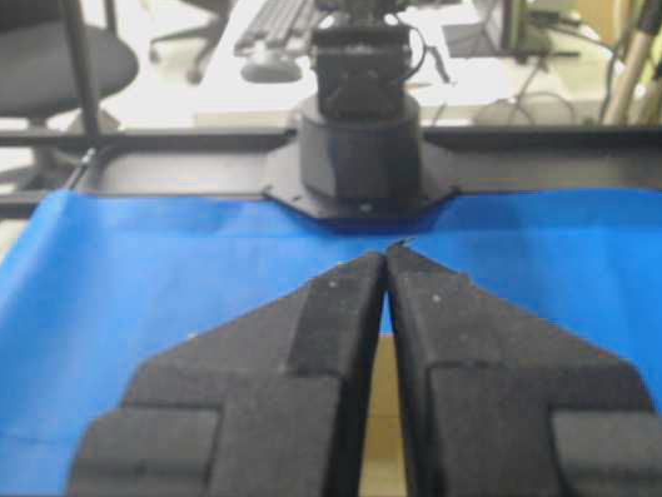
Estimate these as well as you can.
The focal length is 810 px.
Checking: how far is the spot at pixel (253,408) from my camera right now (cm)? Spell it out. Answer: eight centimetres
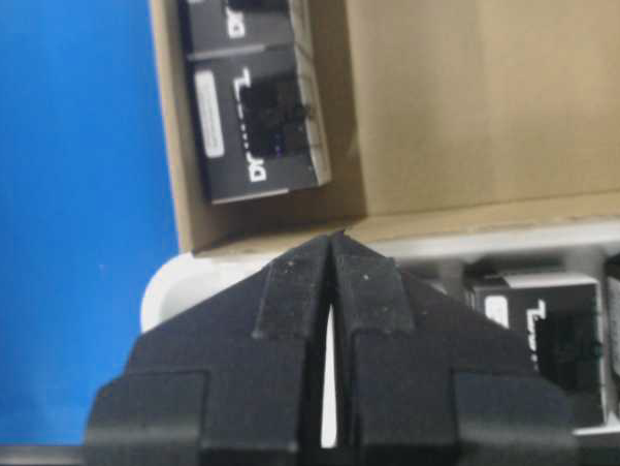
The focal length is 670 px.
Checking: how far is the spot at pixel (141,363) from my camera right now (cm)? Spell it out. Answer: eight centimetres
